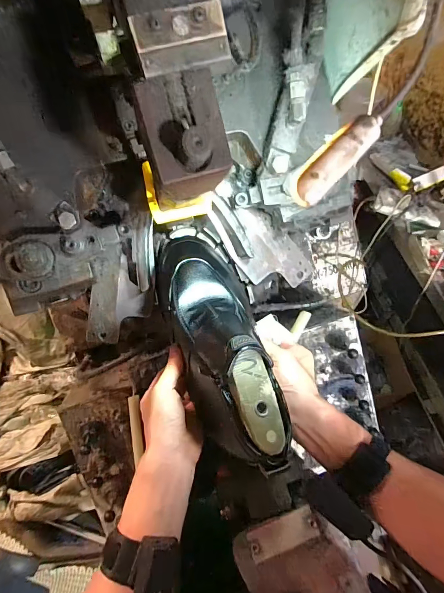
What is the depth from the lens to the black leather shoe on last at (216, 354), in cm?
41.1
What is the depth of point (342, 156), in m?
0.231
